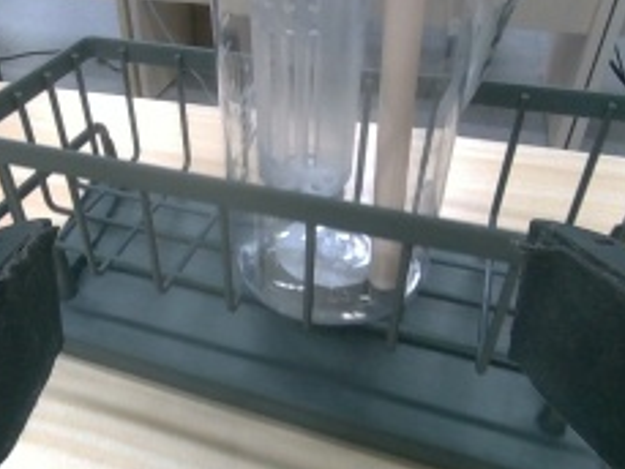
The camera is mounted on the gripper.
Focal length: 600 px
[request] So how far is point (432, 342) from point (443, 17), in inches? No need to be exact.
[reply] 5 in.
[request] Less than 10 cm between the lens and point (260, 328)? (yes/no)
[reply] No.
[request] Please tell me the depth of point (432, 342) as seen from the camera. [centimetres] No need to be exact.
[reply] 22 cm.
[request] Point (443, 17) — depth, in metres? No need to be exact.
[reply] 0.14 m.
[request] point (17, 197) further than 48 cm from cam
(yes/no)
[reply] No.
